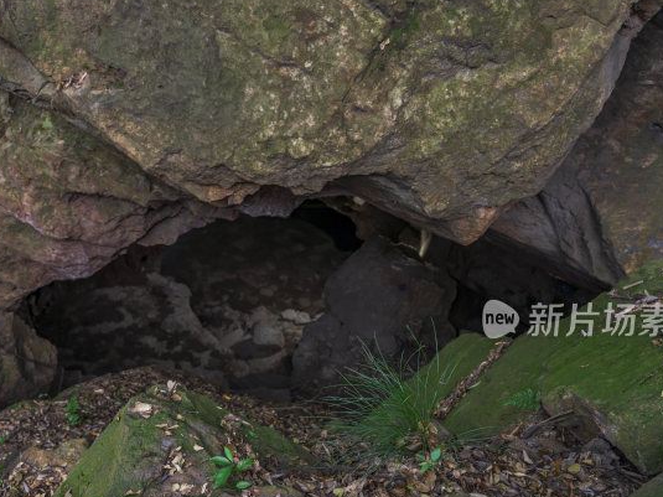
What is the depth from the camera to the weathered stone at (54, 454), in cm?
334.2
